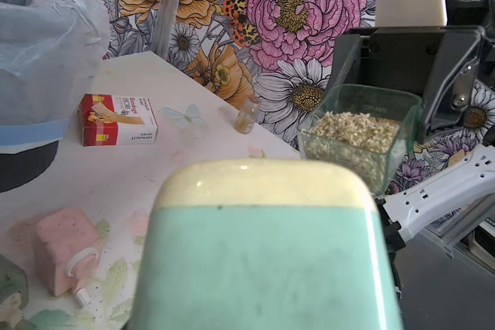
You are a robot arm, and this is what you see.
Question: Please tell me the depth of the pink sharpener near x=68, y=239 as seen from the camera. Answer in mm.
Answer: Depth: 334 mm.

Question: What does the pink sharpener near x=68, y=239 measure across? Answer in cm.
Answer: About 7.4 cm.

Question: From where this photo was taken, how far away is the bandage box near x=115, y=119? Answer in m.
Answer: 0.563 m.

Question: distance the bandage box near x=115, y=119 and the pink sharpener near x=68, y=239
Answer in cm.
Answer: 27.6 cm or so.

